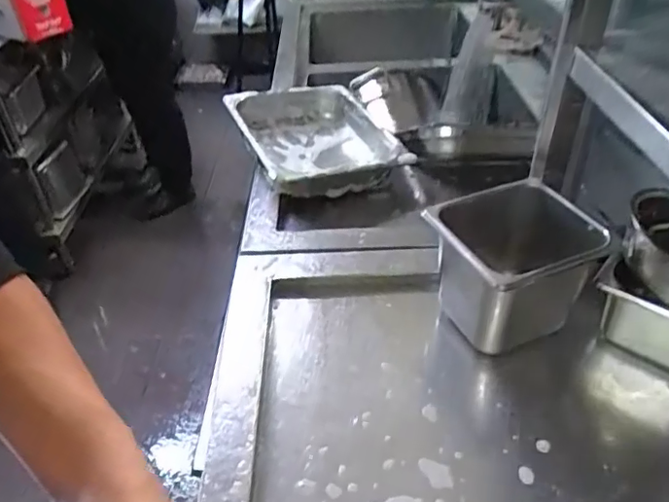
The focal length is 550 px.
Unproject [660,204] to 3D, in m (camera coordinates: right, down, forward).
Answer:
(0.391, -0.055, 0.659)

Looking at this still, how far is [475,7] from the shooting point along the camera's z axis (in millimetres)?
2050

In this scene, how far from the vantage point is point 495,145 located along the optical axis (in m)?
1.013

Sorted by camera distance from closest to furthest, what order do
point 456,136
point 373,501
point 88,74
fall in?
point 373,501 → point 456,136 → point 88,74

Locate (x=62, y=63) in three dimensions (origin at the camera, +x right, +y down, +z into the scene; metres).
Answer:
(-1.154, -0.795, 2.333)

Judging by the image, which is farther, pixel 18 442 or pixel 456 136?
pixel 456 136

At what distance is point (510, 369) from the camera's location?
2.312ft

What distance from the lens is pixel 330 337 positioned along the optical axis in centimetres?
72.1

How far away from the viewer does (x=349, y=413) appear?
2.075 ft

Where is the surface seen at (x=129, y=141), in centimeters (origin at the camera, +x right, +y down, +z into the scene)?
(-93.4, -49.9, 250.8)

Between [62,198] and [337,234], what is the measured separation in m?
1.592

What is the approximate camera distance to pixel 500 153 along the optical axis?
1.025 meters

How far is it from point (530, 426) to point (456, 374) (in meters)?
0.102

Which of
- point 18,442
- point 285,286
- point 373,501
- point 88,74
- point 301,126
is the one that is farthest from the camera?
point 88,74

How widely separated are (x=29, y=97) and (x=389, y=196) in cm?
146.0

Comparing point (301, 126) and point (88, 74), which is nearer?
point (301, 126)

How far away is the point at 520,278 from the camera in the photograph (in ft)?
1.873

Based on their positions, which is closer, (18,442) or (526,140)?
(18,442)

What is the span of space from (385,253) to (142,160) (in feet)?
6.576

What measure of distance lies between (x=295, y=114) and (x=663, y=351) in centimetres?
79.1

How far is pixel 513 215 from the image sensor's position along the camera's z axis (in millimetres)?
696

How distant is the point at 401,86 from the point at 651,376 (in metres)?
0.872

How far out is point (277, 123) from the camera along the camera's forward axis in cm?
114.4
